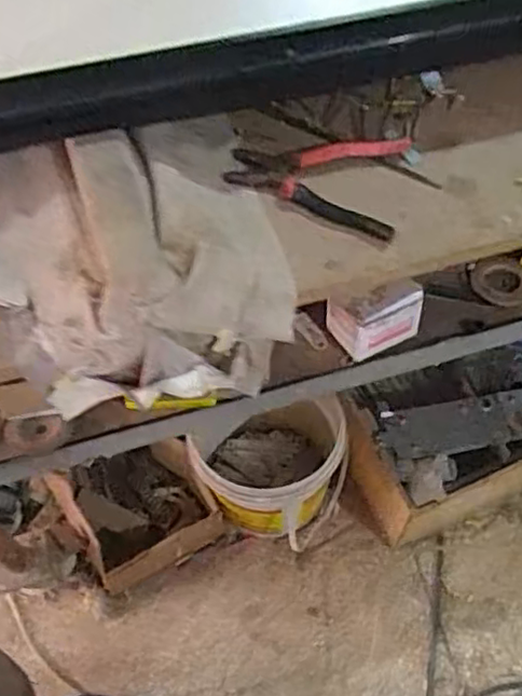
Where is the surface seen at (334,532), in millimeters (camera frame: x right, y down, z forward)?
(156, 389, 1433)

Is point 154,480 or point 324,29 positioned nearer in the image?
point 324,29

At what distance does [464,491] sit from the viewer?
4.178ft

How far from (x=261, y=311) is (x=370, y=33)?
0.302 metres

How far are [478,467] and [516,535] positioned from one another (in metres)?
0.234

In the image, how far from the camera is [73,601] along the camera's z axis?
53.34 inches

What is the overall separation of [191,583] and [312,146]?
36.19 inches

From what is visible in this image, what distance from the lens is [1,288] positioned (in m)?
0.686

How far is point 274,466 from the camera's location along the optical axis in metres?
1.478

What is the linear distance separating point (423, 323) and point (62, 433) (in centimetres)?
58.5

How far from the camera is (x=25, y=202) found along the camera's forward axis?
29.47 inches

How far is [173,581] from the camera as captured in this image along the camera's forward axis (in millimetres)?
1396

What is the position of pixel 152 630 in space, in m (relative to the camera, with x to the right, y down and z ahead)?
(-0.217, 0.562, 1.328)

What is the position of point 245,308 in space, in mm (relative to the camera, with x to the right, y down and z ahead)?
(-14, -34, 675)

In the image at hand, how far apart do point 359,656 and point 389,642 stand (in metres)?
0.067

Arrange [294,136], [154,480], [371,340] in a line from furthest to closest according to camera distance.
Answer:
[154,480] > [371,340] > [294,136]

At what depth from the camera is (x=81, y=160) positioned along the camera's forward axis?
72.2 cm

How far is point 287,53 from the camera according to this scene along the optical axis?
76.0cm

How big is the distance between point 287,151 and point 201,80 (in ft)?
0.374

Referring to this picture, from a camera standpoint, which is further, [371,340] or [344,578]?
[344,578]

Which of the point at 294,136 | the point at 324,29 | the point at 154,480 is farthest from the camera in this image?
the point at 154,480

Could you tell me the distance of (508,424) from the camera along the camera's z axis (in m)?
1.378

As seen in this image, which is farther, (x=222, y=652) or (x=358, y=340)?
(x=222, y=652)
